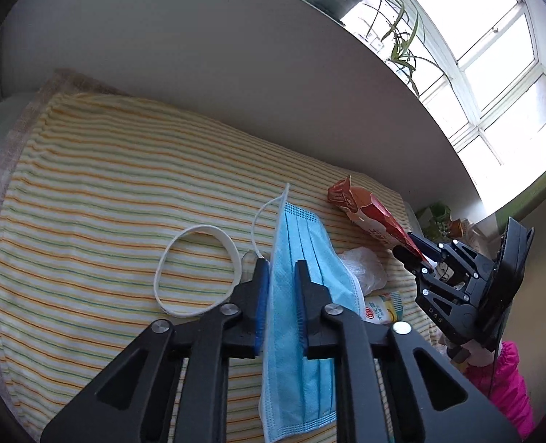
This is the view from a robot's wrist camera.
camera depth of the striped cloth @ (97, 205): 13.4 cm.
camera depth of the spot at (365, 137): 31.8 cm.
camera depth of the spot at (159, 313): 12.7 cm.
